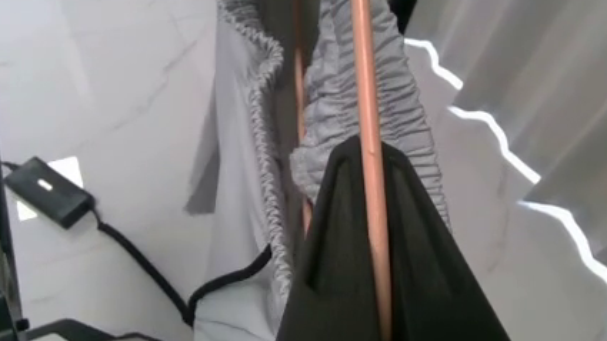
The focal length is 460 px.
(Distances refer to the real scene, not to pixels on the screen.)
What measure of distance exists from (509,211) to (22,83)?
1505 millimetres

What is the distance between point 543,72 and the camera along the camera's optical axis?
50.33 inches

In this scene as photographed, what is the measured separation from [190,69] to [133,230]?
59.4 cm

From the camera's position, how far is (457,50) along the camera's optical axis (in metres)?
1.541

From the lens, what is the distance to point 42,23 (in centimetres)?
154.2

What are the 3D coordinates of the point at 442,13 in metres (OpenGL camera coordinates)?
(0.488, 0.554, -1.590)

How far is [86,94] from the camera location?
140.5 centimetres

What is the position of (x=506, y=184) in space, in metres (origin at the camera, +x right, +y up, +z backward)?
(0.636, -0.045, -1.411)

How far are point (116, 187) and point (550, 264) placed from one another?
3.997 feet

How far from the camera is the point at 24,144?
4.203ft

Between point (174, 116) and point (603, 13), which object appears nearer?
point (603, 13)

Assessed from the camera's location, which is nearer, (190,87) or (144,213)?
(144,213)

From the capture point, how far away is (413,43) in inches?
67.46

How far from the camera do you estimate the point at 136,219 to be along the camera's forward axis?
3.957 ft

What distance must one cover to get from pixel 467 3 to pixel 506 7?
8.36 inches

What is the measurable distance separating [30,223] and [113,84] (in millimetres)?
490

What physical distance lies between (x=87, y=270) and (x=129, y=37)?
2.687ft

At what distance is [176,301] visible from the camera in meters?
1.096

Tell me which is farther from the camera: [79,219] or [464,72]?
[464,72]

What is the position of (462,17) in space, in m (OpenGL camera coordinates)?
(0.524, 0.506, -1.490)

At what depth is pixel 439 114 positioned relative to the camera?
154.6cm
